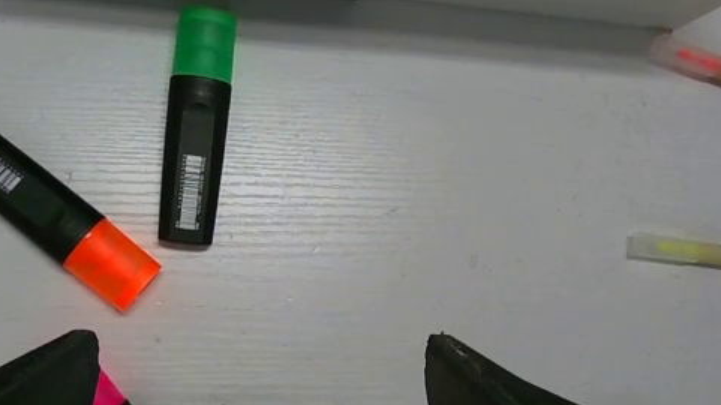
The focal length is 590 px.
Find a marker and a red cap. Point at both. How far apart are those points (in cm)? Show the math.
Marker: at (83, 240), depth ≈ 24.3 cm
Red cap: at (108, 263), depth ≈ 24.5 cm
Gap in the image plane ≈ 1.4 cm
Depth gap = 24.5 - 24.3 = 0.2 cm
Straight-line distance = √(gap in the image plane² + depth gap²) = √(1.4² + 0.2²) = 1.4 cm
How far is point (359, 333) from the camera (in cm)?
28.2
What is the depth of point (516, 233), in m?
0.30
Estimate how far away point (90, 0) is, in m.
0.26
